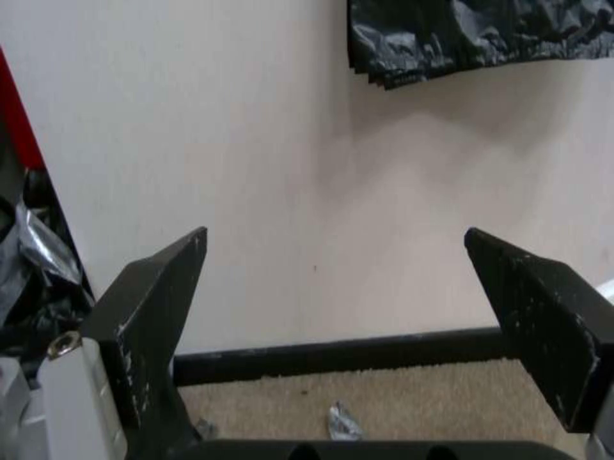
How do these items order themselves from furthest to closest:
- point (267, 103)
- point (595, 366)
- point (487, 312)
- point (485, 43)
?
point (487, 312)
point (267, 103)
point (485, 43)
point (595, 366)

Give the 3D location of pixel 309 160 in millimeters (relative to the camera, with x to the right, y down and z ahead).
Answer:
(2, -76, 430)

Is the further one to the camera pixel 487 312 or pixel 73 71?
pixel 487 312

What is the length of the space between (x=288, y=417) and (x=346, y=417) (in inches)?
3.68

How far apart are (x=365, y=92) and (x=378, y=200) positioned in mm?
117

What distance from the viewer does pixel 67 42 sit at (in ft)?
1.233

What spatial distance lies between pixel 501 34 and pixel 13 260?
2.150ft

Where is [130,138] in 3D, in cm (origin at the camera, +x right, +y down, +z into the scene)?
(-23.9, -9.7, 41.7)

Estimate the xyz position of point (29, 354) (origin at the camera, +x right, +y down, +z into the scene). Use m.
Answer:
(-0.380, 0.123, 0.419)

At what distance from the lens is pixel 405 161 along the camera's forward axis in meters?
0.432

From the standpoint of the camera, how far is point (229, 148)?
0.423 metres

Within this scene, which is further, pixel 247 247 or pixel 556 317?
pixel 247 247

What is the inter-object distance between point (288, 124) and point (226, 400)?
36.4 cm

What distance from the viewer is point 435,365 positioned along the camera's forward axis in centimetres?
55.1

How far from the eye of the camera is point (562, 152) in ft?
1.402

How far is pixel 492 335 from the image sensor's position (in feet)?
1.751

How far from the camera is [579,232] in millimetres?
467

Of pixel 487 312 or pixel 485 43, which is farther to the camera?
pixel 487 312

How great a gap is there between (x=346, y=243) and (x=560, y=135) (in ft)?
1.018

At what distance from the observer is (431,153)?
0.427 m

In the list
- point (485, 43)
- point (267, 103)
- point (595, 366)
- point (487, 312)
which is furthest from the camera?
point (487, 312)

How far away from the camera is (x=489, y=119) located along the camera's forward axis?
413mm

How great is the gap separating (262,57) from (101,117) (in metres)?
0.224
